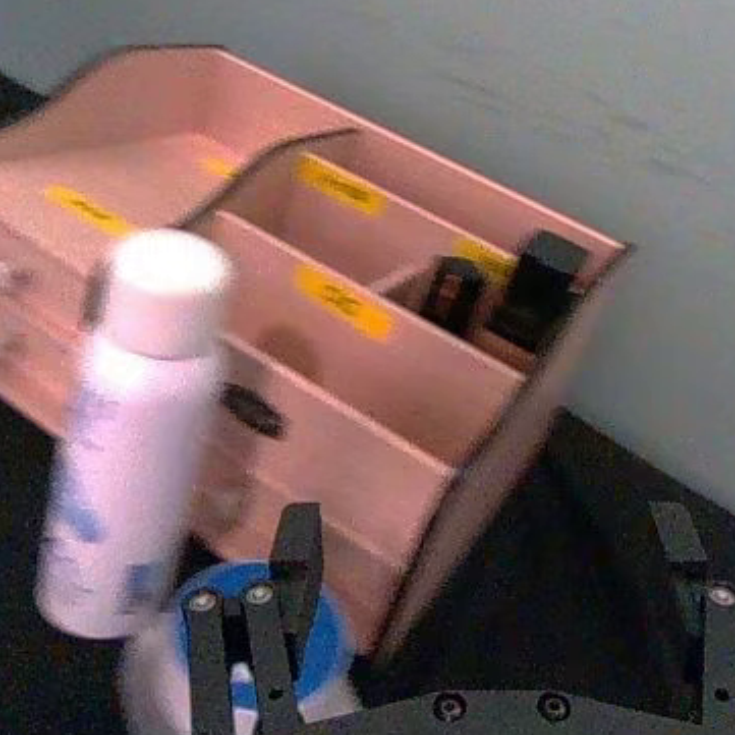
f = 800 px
Operator: I'm about to grab the rounded cap seen at (170, 277). How wide is it?
Robot: around 3.3 centimeters
